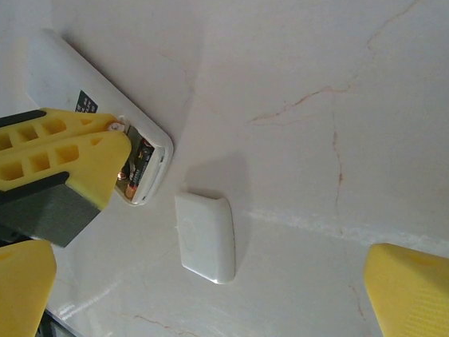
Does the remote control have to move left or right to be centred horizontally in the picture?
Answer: Right
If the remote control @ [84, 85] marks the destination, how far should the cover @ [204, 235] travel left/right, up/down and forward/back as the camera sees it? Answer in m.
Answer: 0.073 m to the left, then 0.084 m up, then 0.022 m forward
